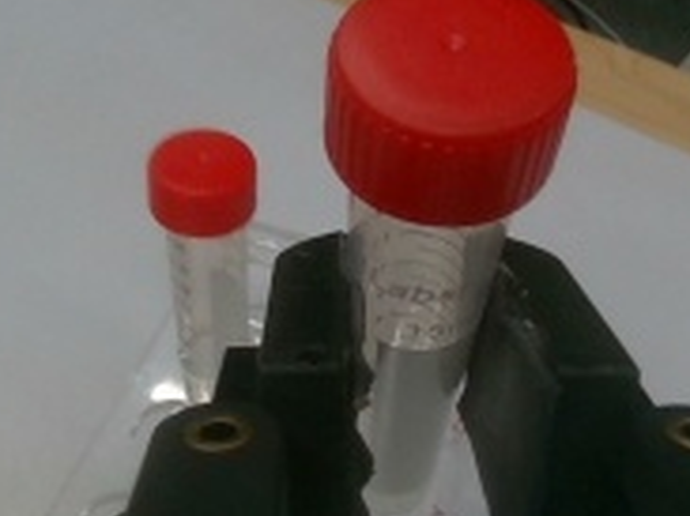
Using depth, how far is point 96,171 from point 642,160?
A. 46.4 cm
B. 23.7 cm
C. 12.1 cm
D. 6.2 cm
Answer: B.
Compute the norm of the vector from point 657,171 to point 488,314.
A. 45.3 cm
B. 30.3 cm
C. 20.2 cm
D. 13.5 cm
Answer: B.
Give the depth of point 488,314 relative to the camera.
A. 19.1 cm
B. 4.0 cm
C. 8.8 cm
D. 1.8 cm
Answer: C.
What's the z-distance of point 107,148 from the camera?
A. 8.3 cm
B. 17.0 cm
C. 34.8 cm
D. 71.2 cm
Answer: C.
Hey, which is nearer the camera, point 642,160 or point 605,32?
A. point 642,160
B. point 605,32
Answer: A.
In this picture, how far from the camera is point 43,141?
A. 23.7 cm
B. 34.9 cm
Answer: B.
Please tell me the depth of point 657,171 as seen from the camera.
A. 70.0 cm
B. 36.2 cm
Answer: B.
depth of point 96,171
A. 3.2 cm
B. 7.0 cm
C. 33.8 cm
D. 15.4 cm
Answer: C.
